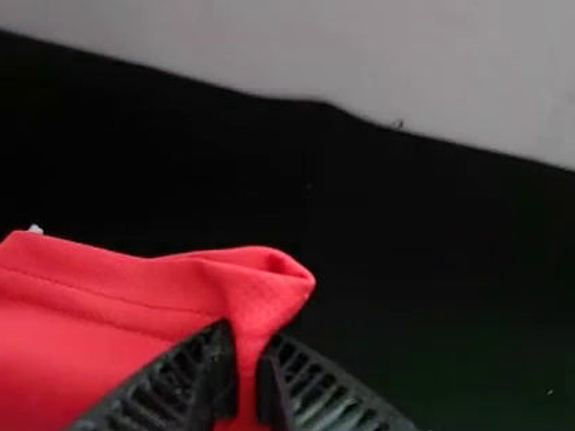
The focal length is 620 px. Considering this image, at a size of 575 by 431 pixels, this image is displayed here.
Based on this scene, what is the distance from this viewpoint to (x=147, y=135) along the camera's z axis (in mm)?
356

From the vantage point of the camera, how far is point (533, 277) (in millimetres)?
372

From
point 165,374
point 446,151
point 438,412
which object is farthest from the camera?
point 446,151

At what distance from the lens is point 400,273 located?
1.157 feet

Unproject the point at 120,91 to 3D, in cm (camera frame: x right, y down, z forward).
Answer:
(-9.8, -7.3, 36.5)

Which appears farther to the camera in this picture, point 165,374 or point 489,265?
point 489,265

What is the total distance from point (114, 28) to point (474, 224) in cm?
25.0

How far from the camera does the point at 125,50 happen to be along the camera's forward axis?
393 millimetres

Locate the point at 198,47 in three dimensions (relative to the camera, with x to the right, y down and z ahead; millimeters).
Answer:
(-55, -104, 389)

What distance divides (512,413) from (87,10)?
0.336 metres

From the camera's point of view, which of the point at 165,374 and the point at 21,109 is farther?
the point at 21,109

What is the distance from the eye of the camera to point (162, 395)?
110 millimetres

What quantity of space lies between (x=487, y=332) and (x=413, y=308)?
0.146 feet

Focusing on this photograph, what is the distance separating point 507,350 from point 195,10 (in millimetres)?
267

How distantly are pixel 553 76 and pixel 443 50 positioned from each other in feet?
0.225

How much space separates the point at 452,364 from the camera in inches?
13.28

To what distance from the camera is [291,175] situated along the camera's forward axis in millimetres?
365

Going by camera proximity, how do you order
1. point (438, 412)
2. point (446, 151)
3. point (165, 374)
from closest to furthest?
point (165, 374)
point (438, 412)
point (446, 151)

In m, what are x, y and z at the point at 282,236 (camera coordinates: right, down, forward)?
(-0.003, 0.012, 0.346)

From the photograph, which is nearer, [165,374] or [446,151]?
[165,374]

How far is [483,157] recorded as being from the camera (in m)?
0.405

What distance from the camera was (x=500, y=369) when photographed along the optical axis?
1.123 feet

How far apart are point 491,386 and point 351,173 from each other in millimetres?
142
